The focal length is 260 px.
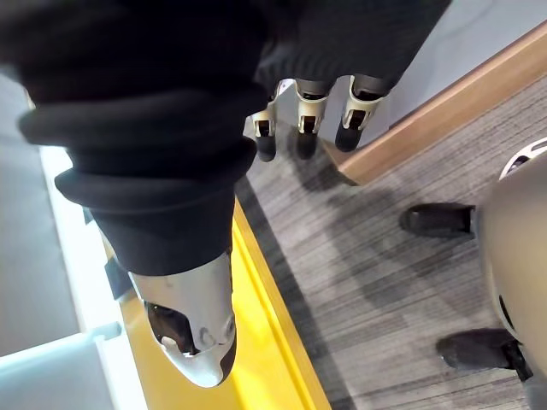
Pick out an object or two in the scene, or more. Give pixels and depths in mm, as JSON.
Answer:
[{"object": "grey floor", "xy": [367, 248], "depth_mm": 603}]

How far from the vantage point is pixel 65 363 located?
83.7 centimetres

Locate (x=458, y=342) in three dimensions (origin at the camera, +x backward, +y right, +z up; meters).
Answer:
(-0.507, 0.374, -0.250)

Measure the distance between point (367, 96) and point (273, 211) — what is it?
60.4cm

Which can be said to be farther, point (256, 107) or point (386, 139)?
point (386, 139)

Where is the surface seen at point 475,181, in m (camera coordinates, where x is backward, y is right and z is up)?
(-0.507, 0.406, 0.064)

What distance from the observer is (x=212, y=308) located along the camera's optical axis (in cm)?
7.3

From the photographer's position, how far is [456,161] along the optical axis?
52.4 cm

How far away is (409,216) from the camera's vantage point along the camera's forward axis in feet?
1.815

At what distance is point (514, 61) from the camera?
1.151 feet

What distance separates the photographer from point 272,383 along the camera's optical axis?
0.470 meters

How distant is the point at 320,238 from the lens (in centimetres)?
66.0

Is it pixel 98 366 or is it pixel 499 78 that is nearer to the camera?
pixel 499 78

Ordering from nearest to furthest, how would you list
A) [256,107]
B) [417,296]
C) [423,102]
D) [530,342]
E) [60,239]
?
[256,107] < [530,342] < [423,102] < [417,296] < [60,239]

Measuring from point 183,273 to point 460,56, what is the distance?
396 millimetres

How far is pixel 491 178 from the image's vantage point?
1.625ft

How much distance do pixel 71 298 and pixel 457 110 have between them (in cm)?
125.4

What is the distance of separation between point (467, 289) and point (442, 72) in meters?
0.413
